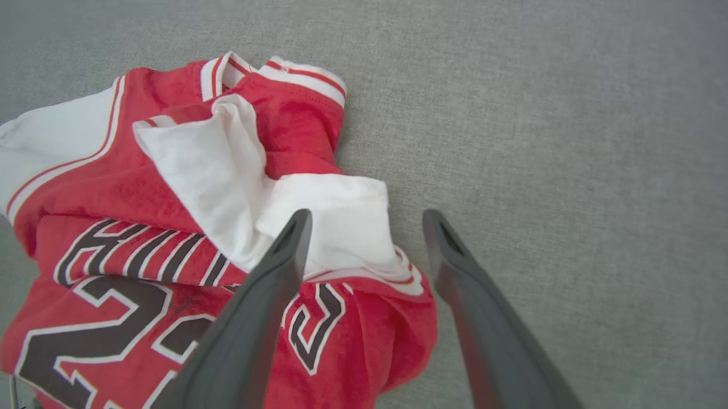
Query: From the camera, how far is point column 512, row 32, in millimetres?
Result: ~175 millimetres
Query: distance from point column 213, row 128 to point column 69, row 100, in millimetres?
Result: ~199 millimetres
Query: Can you tell how far point column 373, row 58 is from the camera, in millimetres?
Result: ~180 millimetres
Query: please estimate depth for point column 310, row 389
I need it in millimetres.
Result: ~132 millimetres
Query: what is distance of point column 69, row 100 to the camera
I need it in millimetres.
Result: ~207 millimetres
Query: Check if point column 213, row 128 is closer to camera than point column 661, row 266. Reply YES or NO.
Result: YES
Query: i need the depth for point column 112, row 201
I need it in millimetres.
Result: ~144 millimetres
